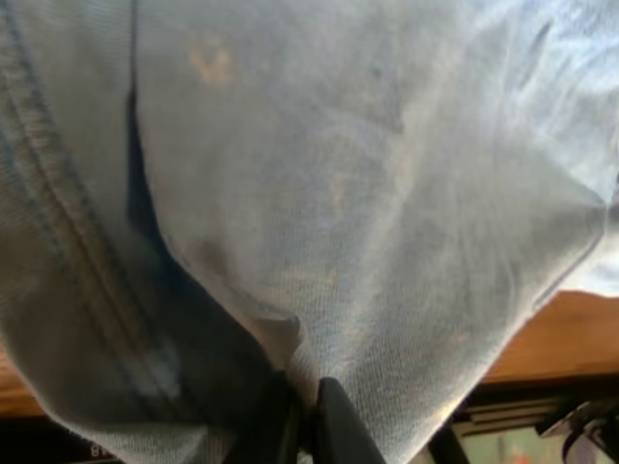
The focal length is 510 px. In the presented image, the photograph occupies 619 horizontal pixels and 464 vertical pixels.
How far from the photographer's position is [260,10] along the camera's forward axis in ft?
0.470

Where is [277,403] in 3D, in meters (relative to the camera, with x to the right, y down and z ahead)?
(-0.005, 0.026, 0.078)

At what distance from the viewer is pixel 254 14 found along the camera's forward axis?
0.471 ft

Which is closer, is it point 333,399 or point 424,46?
point 333,399

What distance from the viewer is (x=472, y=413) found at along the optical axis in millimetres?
428

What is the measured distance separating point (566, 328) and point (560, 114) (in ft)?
0.796

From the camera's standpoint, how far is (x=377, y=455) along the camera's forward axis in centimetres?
6.4

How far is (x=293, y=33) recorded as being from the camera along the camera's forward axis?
0.151m

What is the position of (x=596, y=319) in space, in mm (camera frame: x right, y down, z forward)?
(229, 70, 406)

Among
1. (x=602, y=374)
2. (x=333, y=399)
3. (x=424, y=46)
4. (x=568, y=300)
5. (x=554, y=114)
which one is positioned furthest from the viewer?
(x=602, y=374)

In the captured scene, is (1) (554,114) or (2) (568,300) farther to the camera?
(2) (568,300)

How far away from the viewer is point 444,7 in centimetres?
16.5

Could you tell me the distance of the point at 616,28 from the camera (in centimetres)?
19.3

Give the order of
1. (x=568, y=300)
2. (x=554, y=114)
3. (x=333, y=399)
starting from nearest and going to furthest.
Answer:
(x=333, y=399), (x=554, y=114), (x=568, y=300)

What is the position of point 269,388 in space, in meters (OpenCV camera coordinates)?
(-0.007, 0.026, 0.085)

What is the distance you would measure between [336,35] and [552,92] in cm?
10.5

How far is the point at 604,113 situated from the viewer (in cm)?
22.5

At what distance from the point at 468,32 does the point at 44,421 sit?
0.270 metres

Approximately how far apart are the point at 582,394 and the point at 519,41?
43.6 centimetres

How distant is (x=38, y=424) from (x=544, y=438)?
465mm

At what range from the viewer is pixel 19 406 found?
250 millimetres

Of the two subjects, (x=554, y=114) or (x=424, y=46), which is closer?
(x=424, y=46)

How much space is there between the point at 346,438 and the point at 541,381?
18.42 inches
